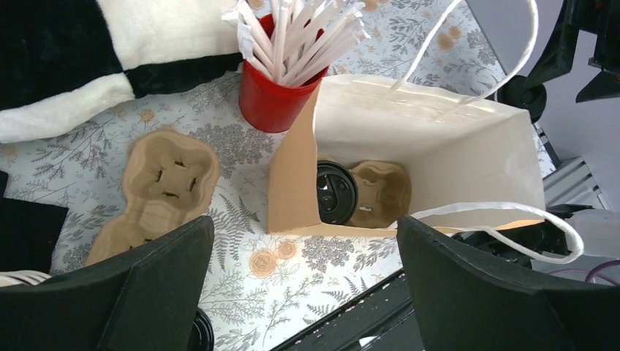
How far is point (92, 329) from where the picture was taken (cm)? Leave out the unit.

7

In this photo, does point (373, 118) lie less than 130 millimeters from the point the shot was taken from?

No.

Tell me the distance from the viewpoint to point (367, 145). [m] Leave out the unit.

0.41

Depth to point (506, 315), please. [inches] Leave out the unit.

3

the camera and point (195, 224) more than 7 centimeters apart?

Yes.

